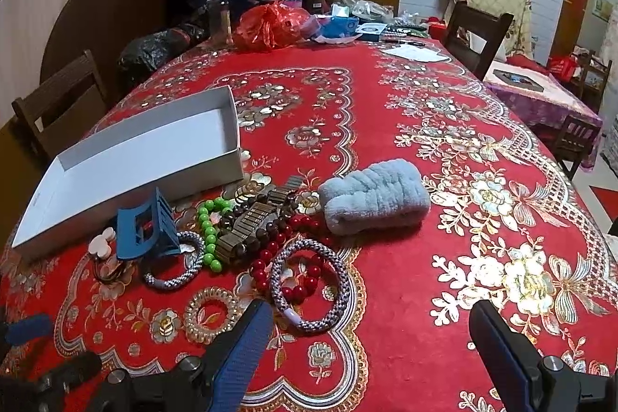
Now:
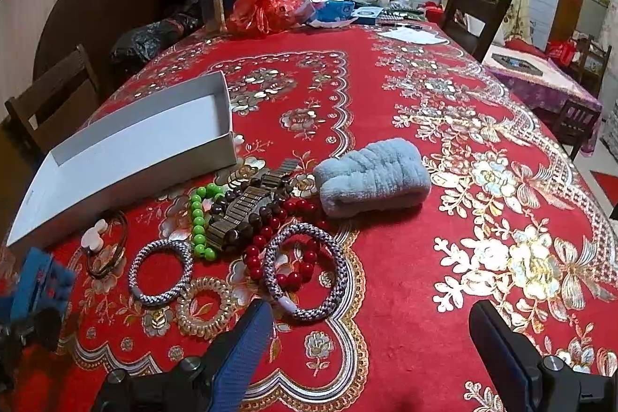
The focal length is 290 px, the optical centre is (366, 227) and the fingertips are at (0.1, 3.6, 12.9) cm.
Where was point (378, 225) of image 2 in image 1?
[379, 243]
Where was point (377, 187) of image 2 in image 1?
[379, 206]
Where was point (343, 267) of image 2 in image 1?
[345, 282]
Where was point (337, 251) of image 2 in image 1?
[340, 266]
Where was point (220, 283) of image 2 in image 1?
[227, 293]
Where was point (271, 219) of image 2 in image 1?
[277, 235]
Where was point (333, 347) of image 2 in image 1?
[335, 357]
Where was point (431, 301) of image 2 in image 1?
[428, 315]
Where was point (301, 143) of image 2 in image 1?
[306, 160]
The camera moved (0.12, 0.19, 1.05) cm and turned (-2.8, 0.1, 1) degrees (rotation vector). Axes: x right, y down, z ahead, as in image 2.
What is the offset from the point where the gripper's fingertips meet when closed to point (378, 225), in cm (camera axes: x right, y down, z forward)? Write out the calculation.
Match in image 1: (379, 243)
Lens distortion: small
Corrected for the turn = (379, 243) rotated by (2.8, -0.1, -1) degrees = (379, 229)
Disparity in y = 229 − 225 = 4 px, too small to triangulate
Depth by eye ≈ 21.5 cm
Right of the camera = (x − centre x) × depth ÷ focal length = (378 − 366) × 21.5 ÷ 290 = 0.9 cm
Down from the camera = (y − centre y) × depth ÷ focal length = (225 − 227) × 21.5 ÷ 290 = -0.1 cm
From the fingertips = (right, down, depth) − fingertips = (0.9, -0.1, 21.5) − (0.1, 3.6, 12.9) = (0.8, -3.7, 8.6) cm
Between the fingers? no
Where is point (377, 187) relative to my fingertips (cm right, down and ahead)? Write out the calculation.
Match in image 1: (379, 206)
Lens distortion: small
Corrected for the turn = (379, 206) rotated by (2.8, -0.1, -1) degrees = (378, 191)
Disparity in y = 191 − 187 = 4 px, too small to triangulate
Depth by eye ≈ 19.9 cm
Right of the camera = (x − centre x) × depth ÷ focal length = (377 − 366) × 19.9 ÷ 290 = 0.8 cm
Down from the camera = (y − centre y) × depth ÷ focal length = (187 − 227) × 19.9 ÷ 290 = -2.7 cm
From the fingertips = (right, down, depth) − fingertips = (0.8, -2.7, 19.9) − (0.1, 3.6, 12.9) = (0.7, -6.3, 7.0) cm
Between the fingers? no
